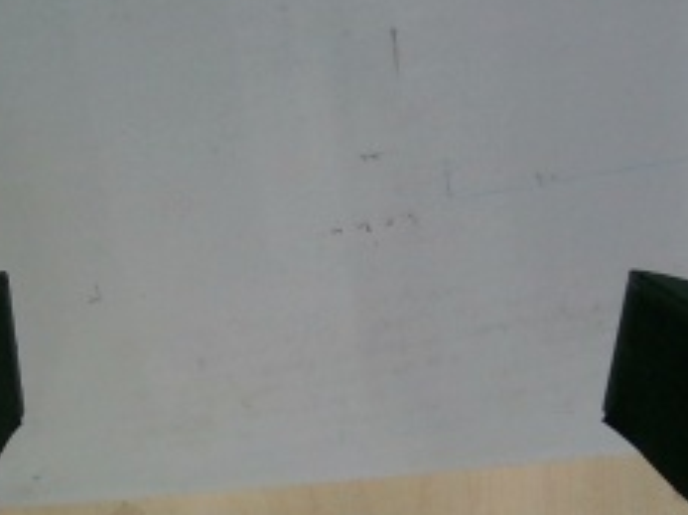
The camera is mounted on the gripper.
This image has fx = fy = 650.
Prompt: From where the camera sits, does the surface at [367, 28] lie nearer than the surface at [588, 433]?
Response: yes

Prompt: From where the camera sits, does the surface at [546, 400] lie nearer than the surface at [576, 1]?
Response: no

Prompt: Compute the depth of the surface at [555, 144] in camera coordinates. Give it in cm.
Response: 25.0cm

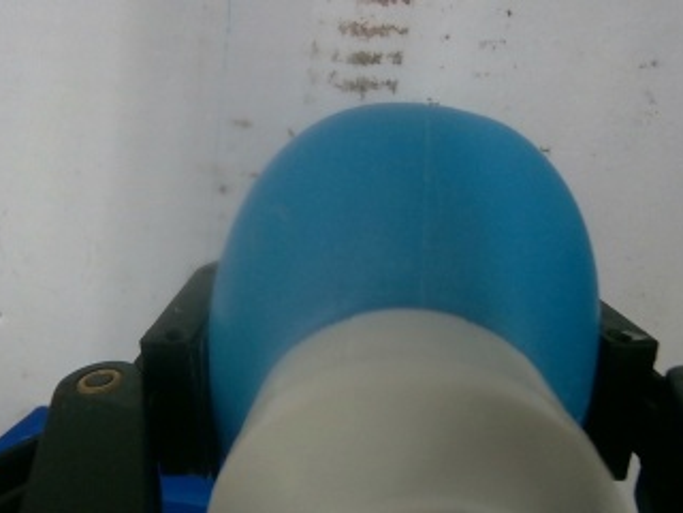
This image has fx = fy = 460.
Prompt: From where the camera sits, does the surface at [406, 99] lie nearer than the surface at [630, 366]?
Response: no

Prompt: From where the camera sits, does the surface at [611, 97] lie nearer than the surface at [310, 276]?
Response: no

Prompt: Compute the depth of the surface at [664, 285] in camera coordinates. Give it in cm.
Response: 21.9cm

